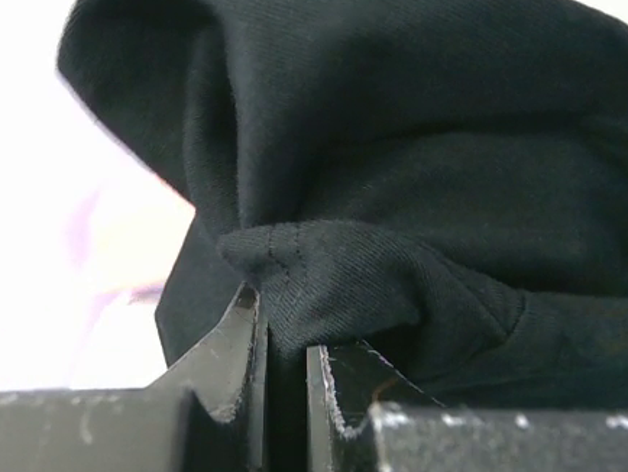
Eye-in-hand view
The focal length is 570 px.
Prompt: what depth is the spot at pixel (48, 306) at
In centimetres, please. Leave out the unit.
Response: 88.5

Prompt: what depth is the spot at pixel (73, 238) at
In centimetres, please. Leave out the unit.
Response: 91.2

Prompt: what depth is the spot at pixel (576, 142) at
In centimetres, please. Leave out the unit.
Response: 18.4

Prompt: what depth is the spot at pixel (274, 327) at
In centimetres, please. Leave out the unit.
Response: 10.8

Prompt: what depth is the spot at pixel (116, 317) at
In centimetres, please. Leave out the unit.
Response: 93.6

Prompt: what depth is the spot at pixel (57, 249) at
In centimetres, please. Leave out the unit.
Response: 89.1

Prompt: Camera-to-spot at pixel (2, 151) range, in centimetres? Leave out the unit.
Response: 80.5

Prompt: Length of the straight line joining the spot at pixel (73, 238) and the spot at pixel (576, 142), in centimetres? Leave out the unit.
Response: 87.1

